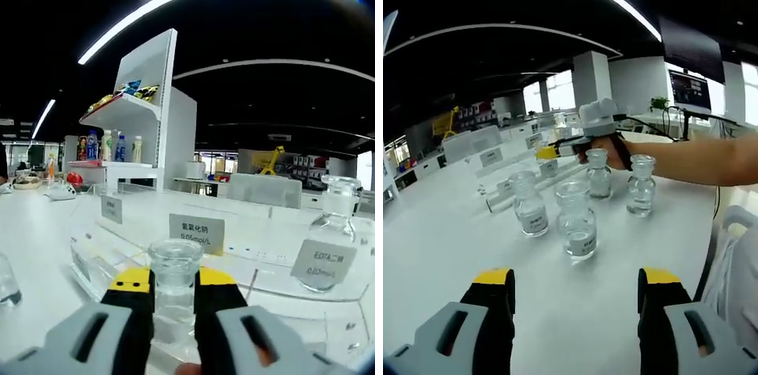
Give the 3D distance separating pixel (x=69, y=181) and the rack at (x=263, y=261). (in mm) No need to be exact. Spell it out.
nine hundred seven millimetres
Which is closer to where the photo was taken from, the rack at (x=263, y=261) or pixel (x=69, y=181)?
the rack at (x=263, y=261)
Range to pixel (x=175, y=93)? (in mm) No need to be exact. Spell it out.
two thousand eight hundred forty-five millimetres
Estimate the real-world distance between pixel (x=58, y=213) and pixel (x=135, y=136). (in mm) No need to be exact. Spell it out.
seven hundred eighty-three millimetres
Depth check: is pixel (x=200, y=297) in front of pixel (x=135, y=136) from the camera's point of view? Yes or no?
yes
How far from the camera would you say pixel (x=48, y=274) is? (in mm) No need to be exact. Spell it out.
one hundred forty-two millimetres
When you look at this picture and think about how far things are from the camera, which would you say is nearer, pixel (x=117, y=305) or pixel (x=58, y=213)?
pixel (x=117, y=305)
